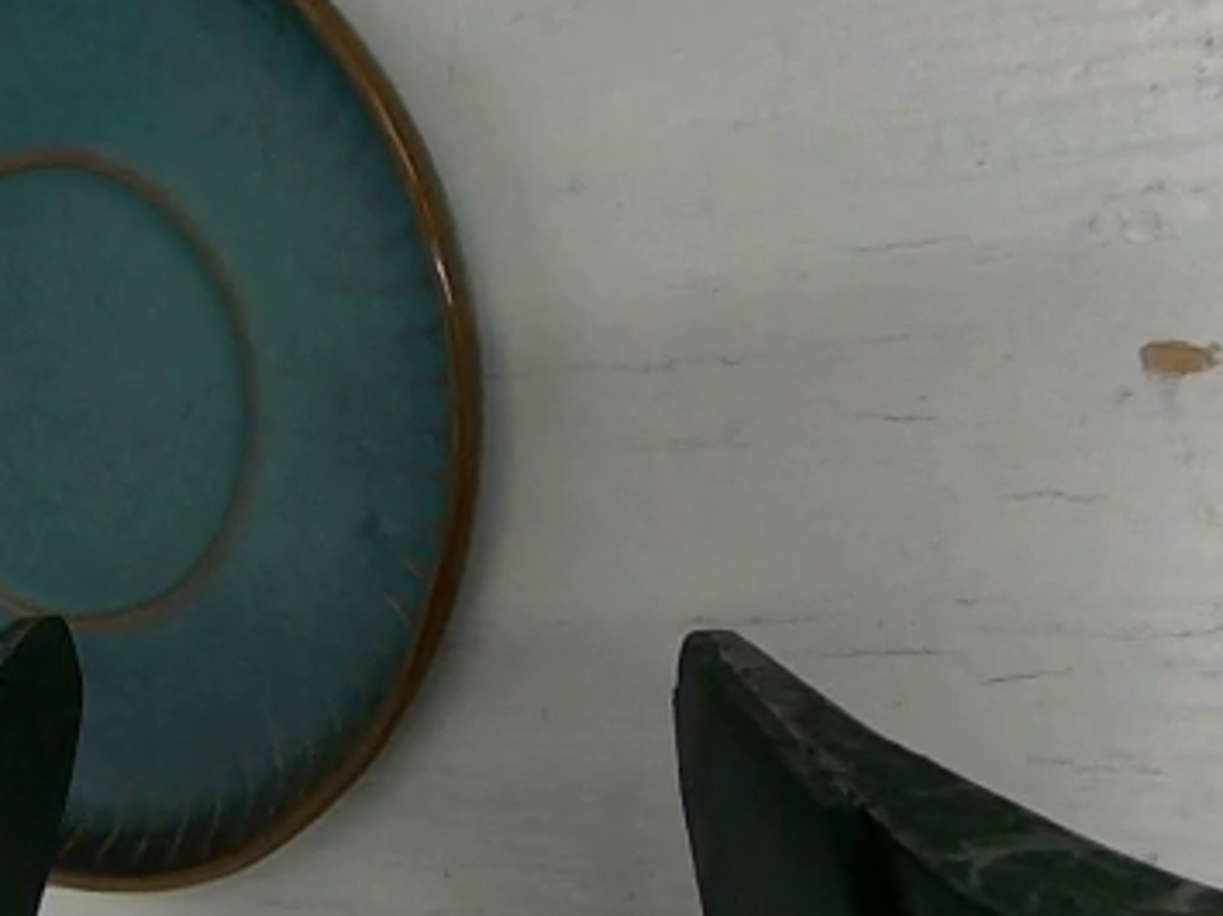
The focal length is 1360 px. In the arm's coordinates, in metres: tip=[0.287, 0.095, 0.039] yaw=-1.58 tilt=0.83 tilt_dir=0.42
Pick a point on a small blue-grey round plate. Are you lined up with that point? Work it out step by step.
Small blue-grey round plate: at (67, 304)
Going straight down, the gripper lands at: (444, 619)
Error right in the picture ≈ -0.059 m
Error up in the picture ≈ 0.038 m
Picture right, in the arm's axes = (cos(yaw), sin(yaw)) = (cos(-1.58), sin(-1.58)) = (-0.009, -1.000)
Picture up, in the arm's axes = (-sin(yaw), cos(yaw)) = (1.000, -0.009)
Move = error right * picture right + error up * picture up = -0.059 * (-0.009, -1.000) + 0.038 * (1.000, -0.009) = (0.039, 0.059) m
New position = tip + move = (0.287, 0.095) + (0.039, 0.059) = (0.326, 0.154) m
Distance to move = sqrt(0.039^2 + 0.059^2) = 0.071 m
Lined up (within 0.02 m)? 0.071 >= 0.02, so no
